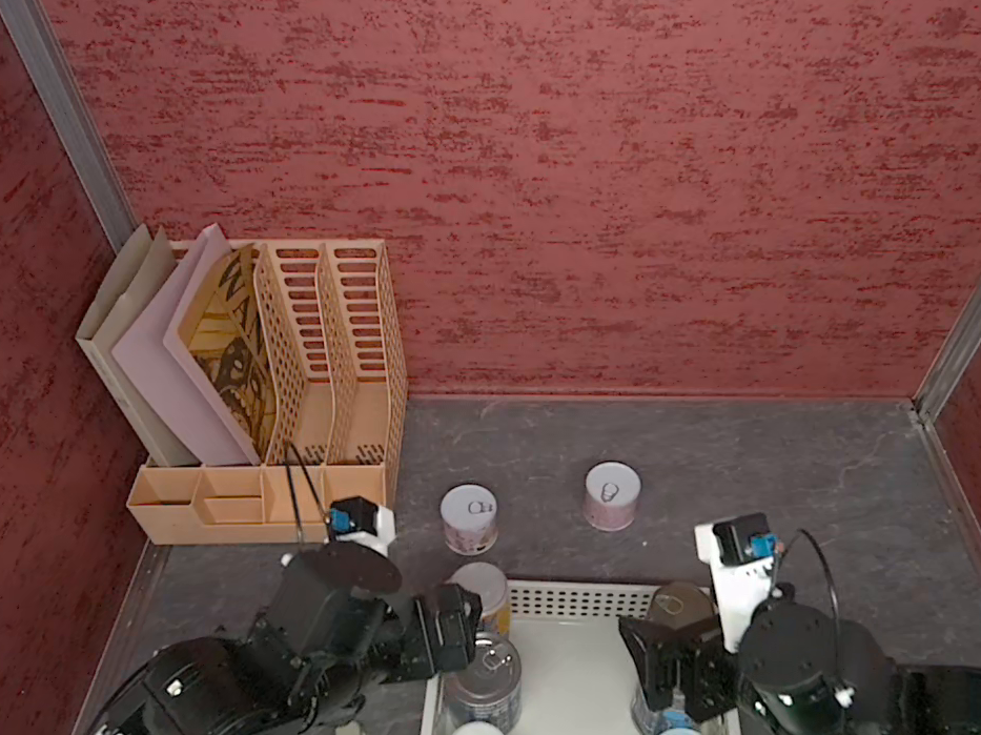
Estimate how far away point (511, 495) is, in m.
1.112
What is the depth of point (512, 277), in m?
1.093
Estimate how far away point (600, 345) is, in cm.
118.5
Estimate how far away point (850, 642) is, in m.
0.418
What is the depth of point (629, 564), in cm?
104.2
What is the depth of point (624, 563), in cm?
104.5
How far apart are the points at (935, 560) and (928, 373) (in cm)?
34.0
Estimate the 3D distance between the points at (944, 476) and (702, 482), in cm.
40.8
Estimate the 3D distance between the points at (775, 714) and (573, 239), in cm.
76.2
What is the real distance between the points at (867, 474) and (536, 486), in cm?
50.0
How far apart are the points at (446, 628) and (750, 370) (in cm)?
81.3
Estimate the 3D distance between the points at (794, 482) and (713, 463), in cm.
12.1
